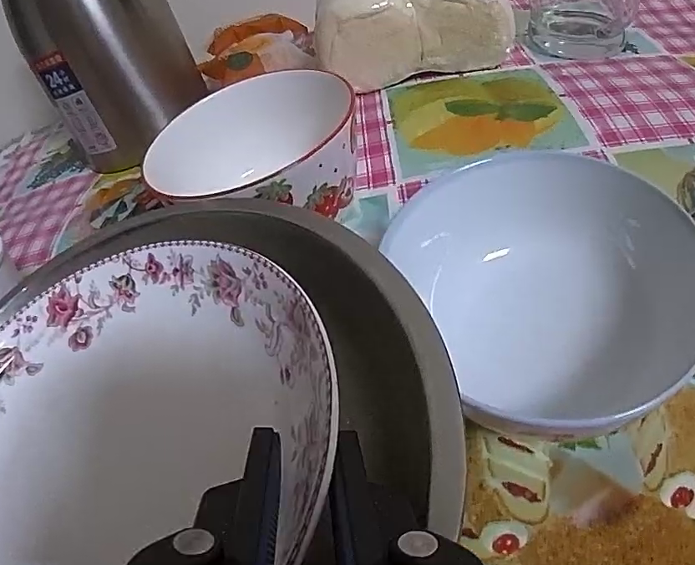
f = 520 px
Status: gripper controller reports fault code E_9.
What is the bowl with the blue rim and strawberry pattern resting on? Its rim is red, not blue; it's on the tablecloth.
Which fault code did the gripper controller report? The gripper controller reported fault code E_9.
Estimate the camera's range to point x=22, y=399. 18.3 cm
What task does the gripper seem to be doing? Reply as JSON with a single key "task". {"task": "holding the floral dish by its rim, either placing it in or lifting it out of the large round metal container"}
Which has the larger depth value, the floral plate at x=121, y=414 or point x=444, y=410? The floral plate at x=121, y=414
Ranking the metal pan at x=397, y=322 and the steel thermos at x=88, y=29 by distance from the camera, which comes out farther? The steel thermos
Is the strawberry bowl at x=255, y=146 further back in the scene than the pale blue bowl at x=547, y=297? Yes
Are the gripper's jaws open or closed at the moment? The jaws are slightly open, with the rim of a dish between them.
